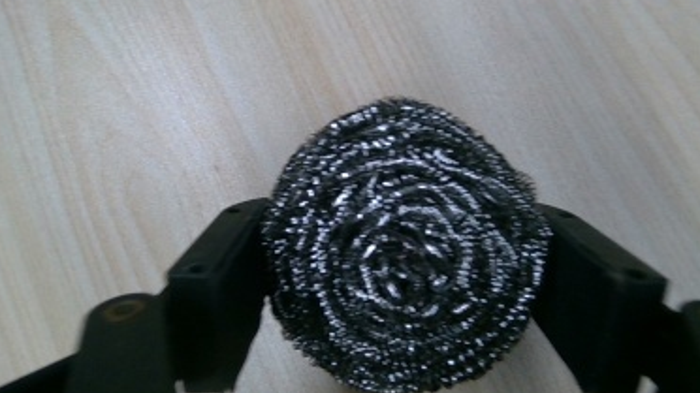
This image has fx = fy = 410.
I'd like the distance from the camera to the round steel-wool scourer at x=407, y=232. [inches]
2.5 inches
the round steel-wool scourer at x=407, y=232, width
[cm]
4.8 centimeters
